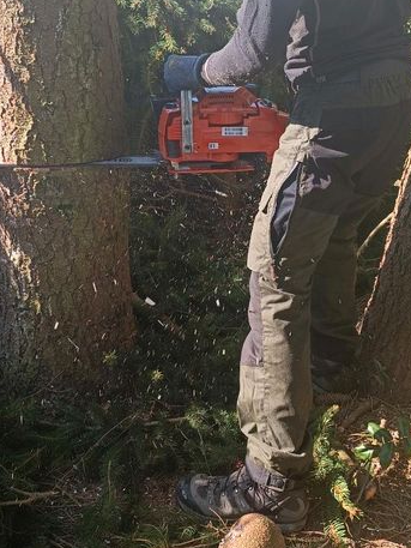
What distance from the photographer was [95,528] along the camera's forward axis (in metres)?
2.54

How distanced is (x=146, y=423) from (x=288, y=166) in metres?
1.21

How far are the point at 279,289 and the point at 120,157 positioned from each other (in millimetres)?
891

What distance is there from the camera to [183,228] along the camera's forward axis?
4.02 metres

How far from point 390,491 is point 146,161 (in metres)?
1.50

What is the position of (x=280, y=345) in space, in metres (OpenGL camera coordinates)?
(0.25, -0.23, -2.51)

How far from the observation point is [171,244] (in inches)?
152

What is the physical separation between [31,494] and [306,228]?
1293 mm

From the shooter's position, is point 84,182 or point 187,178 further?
point 187,178

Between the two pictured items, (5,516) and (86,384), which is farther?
(86,384)

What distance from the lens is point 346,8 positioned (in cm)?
230

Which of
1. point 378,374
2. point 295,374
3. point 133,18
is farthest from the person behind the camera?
point 133,18

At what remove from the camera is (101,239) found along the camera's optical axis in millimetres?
3059

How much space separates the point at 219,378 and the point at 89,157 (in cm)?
108

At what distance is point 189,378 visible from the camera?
3.26 m

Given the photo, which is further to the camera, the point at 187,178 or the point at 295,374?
the point at 187,178

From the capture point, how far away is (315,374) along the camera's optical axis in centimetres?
308

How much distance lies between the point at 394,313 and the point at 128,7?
84.1 inches

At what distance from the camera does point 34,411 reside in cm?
299

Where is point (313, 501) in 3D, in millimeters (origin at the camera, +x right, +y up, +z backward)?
(373, -780, -2669)

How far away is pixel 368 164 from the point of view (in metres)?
2.51

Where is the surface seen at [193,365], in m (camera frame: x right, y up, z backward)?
(-0.05, -0.39, -3.33)

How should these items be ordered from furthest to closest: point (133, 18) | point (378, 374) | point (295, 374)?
point (133, 18), point (378, 374), point (295, 374)
